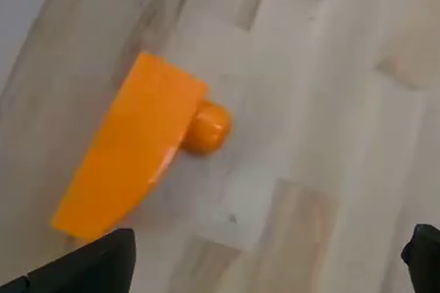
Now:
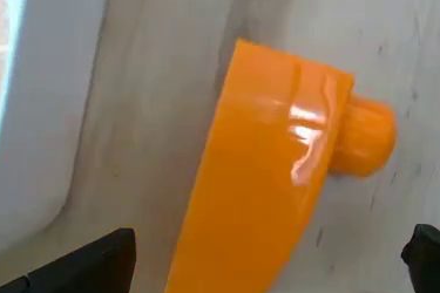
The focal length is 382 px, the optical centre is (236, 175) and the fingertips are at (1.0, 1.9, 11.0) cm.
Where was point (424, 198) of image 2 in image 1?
[238, 177]
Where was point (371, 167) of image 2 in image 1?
[209, 149]
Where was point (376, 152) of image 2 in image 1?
[214, 140]
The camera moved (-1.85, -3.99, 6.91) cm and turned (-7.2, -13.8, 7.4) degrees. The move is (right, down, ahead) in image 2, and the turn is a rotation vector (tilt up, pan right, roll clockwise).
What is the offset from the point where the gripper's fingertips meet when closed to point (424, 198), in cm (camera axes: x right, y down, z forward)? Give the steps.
In image 1: (238, 177)
Lens distortion: small
Without the rotation = (238, 177) rotated by (7.2, 13.8, -7.4) degrees = (329, 122)
Disparity in x = 329 - 424 = -95 px
Pixels from centre = 329 - 236 = 93 px
Depth = (focal length * move right - pixels from centre * move ahead) / disparity = (382 * (-1.85) - 93 * 6.91) / (-95) = (-706.7 - 642.63) / (-95) = -1349.33 / (-95) = 14.2 cm
Right of the camera = (x - centre x) * depth / focal length = (424 - 236) * 14.2 / 382 = 7.0 cm
Down from the camera = (y - centre y) * depth / focal length = (198 - 175) * 14.2 / 382 = 0.9 cm
From the fingertips = (right, down, depth) - fingertips = (7.0, 0.9, 14.2) - (1.0, 1.9, 11.0) = (6.0, -1.0, 3.2) cm
Between the fingers? no
